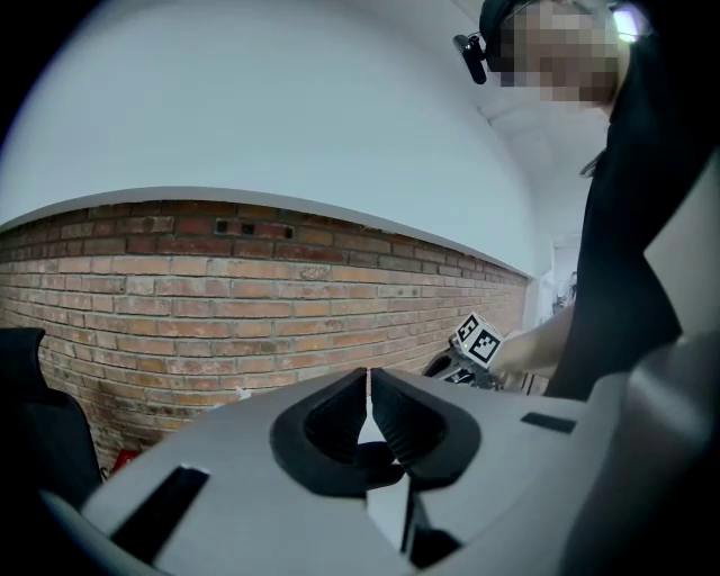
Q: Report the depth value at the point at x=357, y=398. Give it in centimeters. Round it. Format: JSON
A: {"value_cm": 9}
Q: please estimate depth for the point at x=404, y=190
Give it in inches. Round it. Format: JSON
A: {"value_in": 20}
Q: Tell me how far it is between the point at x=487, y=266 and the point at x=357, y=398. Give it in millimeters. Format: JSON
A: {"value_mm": 1450}
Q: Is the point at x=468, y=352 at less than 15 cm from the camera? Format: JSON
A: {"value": false}
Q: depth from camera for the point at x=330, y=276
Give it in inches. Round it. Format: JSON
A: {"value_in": 22}
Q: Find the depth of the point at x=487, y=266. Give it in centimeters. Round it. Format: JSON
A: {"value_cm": 114}
